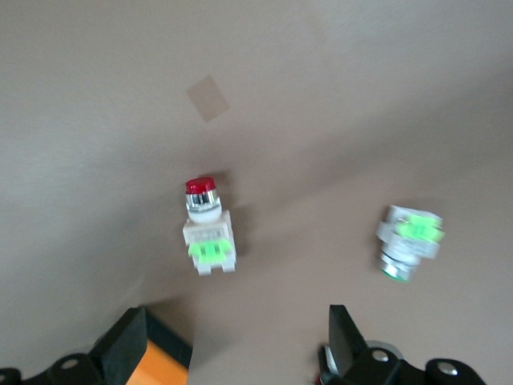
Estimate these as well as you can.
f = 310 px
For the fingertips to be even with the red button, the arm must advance 9.0 cm.
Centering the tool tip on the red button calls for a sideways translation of 3.6 cm left.
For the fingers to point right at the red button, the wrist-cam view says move up.
